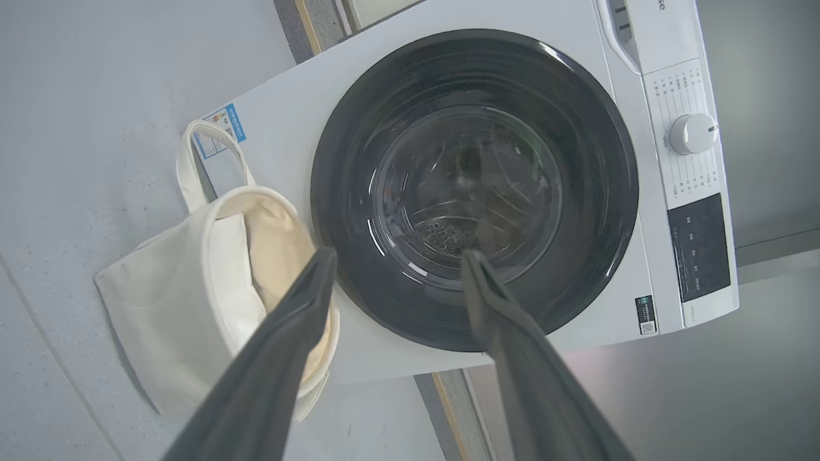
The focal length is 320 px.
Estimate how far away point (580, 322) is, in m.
0.510
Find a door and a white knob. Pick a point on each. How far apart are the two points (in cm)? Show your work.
Door: pixel (596, 192), depth: about 43.0 cm
White knob: pixel (692, 132), depth: about 40.6 cm
Offset in the image plane: about 14.6 cm
Depth offset = 43.0 - 40.6 = 2.4 cm
Straight-line distance = sqrt(offset in the image plane^2 + depth offset^2) = sqrt(14.6^2 + 2.4^2) = 14.8 cm
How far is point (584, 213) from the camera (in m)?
0.444
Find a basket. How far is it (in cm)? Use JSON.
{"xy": [167, 307], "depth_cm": 36.9}
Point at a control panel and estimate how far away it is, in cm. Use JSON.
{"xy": [699, 256], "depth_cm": 45.9}
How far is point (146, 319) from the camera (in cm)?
38.1
